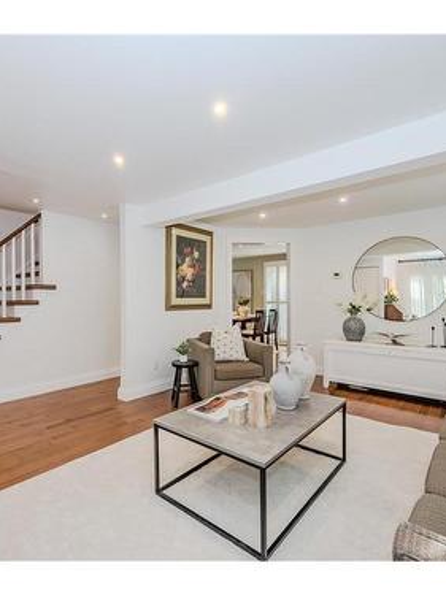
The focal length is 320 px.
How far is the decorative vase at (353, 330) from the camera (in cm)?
432.2
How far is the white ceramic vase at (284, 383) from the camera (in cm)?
216.4
